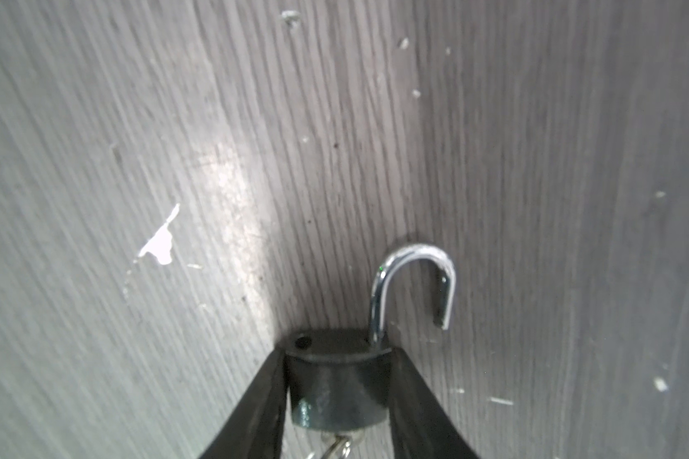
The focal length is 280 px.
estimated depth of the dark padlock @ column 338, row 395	8.2 cm
